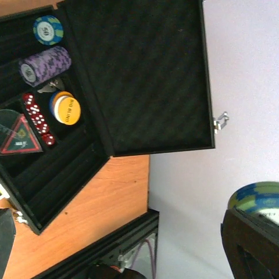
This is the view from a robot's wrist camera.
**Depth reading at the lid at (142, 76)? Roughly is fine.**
approx. 38 cm

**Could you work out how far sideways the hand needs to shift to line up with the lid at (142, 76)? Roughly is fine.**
right: 4 cm

